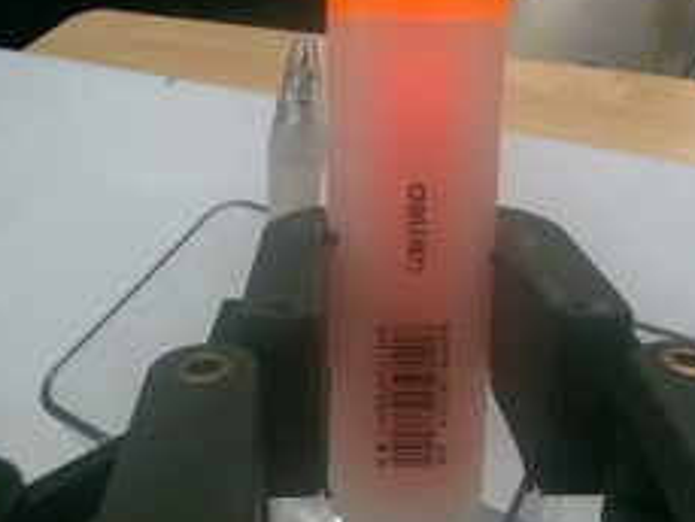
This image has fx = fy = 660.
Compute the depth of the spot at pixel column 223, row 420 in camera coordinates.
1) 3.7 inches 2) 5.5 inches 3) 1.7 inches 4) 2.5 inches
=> 4) 2.5 inches
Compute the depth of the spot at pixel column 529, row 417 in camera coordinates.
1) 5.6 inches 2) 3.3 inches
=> 2) 3.3 inches
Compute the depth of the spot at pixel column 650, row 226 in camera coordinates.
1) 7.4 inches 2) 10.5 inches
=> 2) 10.5 inches
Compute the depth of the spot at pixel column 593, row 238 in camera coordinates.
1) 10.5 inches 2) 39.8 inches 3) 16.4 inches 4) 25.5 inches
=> 1) 10.5 inches
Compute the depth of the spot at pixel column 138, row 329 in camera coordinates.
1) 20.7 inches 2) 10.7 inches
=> 2) 10.7 inches
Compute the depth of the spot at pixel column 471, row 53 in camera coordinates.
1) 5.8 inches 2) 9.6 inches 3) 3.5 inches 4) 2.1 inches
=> 3) 3.5 inches
